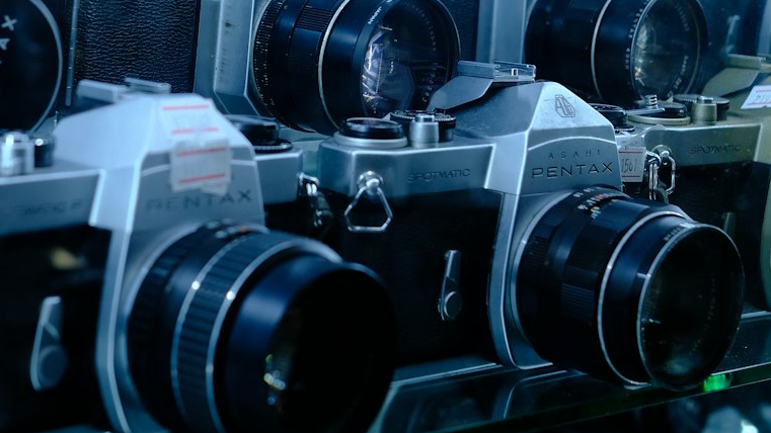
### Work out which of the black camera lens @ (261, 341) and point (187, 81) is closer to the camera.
black camera lens @ (261, 341)

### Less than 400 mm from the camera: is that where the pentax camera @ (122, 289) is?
no

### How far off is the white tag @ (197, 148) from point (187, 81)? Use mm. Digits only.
170

